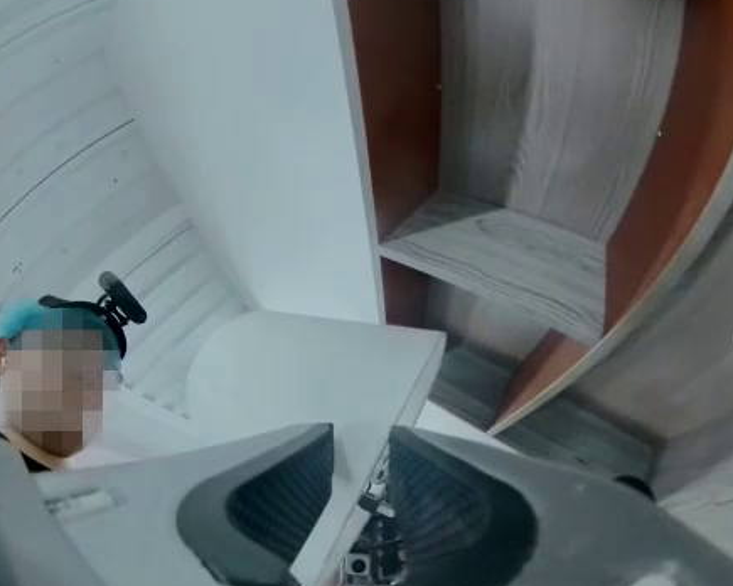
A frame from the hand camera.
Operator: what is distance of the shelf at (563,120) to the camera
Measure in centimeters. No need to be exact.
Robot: That's 16 centimeters.
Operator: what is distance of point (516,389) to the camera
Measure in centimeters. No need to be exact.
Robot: That's 33 centimeters.
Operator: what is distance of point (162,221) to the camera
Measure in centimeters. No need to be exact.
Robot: That's 112 centimeters.
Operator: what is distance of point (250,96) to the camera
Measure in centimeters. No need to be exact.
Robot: That's 38 centimeters.
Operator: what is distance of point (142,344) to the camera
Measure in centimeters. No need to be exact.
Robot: That's 140 centimeters.
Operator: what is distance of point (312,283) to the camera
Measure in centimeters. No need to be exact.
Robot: That's 79 centimeters.
